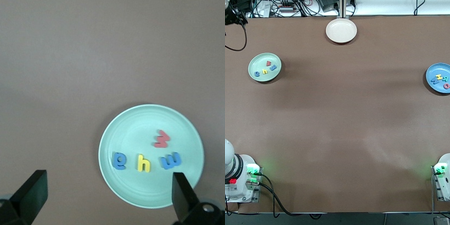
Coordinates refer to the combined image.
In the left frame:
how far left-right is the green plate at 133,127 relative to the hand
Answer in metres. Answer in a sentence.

Laterally, the green plate at 133,127 lies away from the gripper tips by 0.029 m to the right.

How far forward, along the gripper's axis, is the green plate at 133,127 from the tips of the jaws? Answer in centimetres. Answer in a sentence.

The gripper's remaining advance to be level with the green plate at 133,127 is 26.7 cm.

